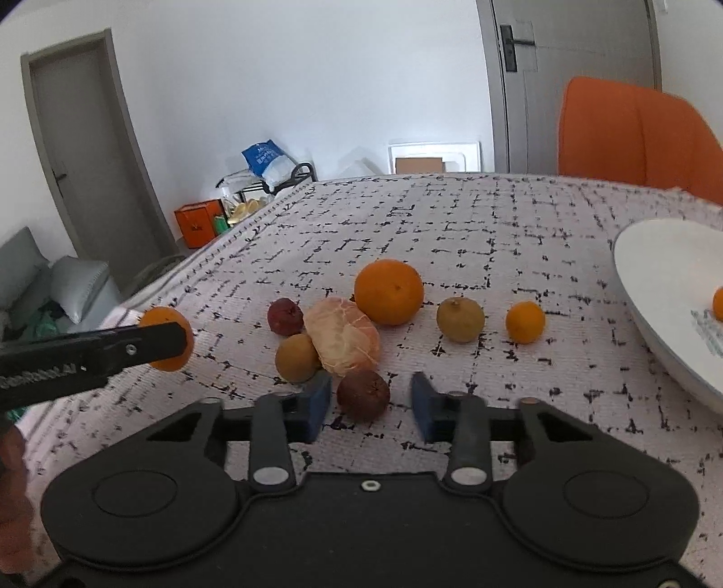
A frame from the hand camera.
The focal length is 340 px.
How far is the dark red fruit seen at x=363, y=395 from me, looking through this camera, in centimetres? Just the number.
15.4
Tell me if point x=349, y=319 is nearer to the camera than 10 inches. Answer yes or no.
yes
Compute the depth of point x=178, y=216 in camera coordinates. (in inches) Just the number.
90.6
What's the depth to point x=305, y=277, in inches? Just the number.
10.7
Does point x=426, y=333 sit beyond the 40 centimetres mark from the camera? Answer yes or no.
no
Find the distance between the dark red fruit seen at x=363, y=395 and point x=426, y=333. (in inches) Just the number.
2.7
